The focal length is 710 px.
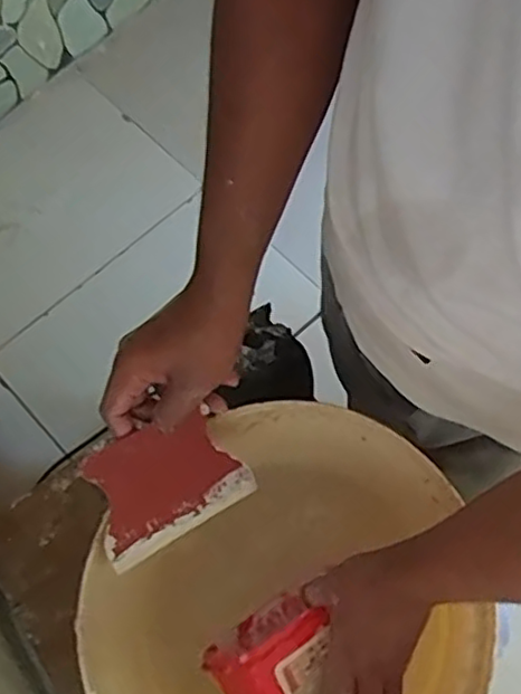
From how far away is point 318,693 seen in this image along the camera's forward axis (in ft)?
1.86

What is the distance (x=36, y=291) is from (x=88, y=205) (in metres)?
0.25

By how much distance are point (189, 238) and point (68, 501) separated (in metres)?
0.85

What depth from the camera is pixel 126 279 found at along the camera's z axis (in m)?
1.58

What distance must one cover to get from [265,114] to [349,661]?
41.0cm

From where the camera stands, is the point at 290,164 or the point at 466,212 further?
the point at 290,164

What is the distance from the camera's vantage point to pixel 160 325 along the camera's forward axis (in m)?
0.48

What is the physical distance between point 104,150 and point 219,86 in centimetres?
141.8

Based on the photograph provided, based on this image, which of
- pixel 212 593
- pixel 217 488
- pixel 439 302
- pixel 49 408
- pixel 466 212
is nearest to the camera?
pixel 466 212

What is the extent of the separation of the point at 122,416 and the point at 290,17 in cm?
28.4

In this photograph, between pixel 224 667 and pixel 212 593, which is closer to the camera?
pixel 224 667

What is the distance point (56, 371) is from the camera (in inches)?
60.59

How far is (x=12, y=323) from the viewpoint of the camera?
63.25 inches

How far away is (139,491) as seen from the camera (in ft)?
1.78

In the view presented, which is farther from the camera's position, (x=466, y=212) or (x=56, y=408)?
(x=56, y=408)

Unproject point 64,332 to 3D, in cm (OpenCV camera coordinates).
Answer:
(-41.7, -3.3, 154.6)

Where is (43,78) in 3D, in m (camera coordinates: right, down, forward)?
(-0.521, -0.646, 1.715)

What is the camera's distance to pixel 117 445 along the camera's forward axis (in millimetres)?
521

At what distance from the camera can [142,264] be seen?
5.219 feet

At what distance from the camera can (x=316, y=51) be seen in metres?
0.42

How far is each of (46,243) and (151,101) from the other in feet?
1.55

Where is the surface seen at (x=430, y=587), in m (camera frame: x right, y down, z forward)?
(0.118, 0.165, 0.489)

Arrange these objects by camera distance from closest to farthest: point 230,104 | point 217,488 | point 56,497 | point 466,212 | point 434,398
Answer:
point 466,212 < point 230,104 < point 434,398 < point 217,488 < point 56,497
